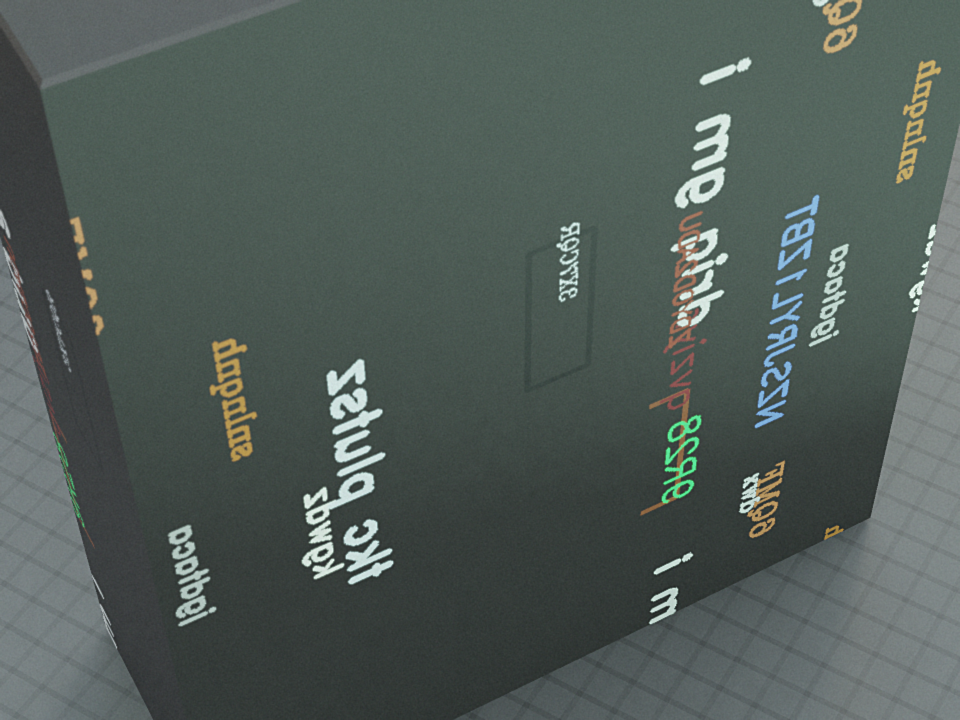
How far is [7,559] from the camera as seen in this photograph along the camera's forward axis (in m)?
0.448

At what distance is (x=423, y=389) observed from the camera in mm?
335

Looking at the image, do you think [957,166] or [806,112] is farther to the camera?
[957,166]

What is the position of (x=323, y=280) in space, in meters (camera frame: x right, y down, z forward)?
(-0.024, -0.012, 0.304)

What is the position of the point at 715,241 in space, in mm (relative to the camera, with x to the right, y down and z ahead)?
(42, -21, 349)

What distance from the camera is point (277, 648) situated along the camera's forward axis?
1.200 ft

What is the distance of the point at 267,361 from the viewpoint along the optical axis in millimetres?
310

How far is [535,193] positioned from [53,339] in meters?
0.087

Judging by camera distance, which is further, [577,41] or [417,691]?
[417,691]

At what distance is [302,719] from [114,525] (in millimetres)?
62

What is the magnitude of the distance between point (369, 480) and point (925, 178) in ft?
0.396

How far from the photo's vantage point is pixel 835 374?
1.317 ft

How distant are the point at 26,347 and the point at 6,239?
0.159m

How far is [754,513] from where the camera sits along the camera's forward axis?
424 millimetres

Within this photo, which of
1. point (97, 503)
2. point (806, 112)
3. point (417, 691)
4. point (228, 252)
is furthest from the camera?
point (417, 691)

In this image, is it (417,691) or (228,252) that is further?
(417,691)

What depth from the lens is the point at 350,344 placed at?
1.042 ft

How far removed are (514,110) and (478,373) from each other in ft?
0.189

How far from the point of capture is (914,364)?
19.12 inches

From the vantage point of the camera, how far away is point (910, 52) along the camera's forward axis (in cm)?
34.1

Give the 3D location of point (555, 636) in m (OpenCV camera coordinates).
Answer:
(0.016, 0.059, 0.416)

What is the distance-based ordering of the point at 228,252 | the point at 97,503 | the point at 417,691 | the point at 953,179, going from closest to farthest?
the point at 228,252 < the point at 97,503 < the point at 417,691 < the point at 953,179
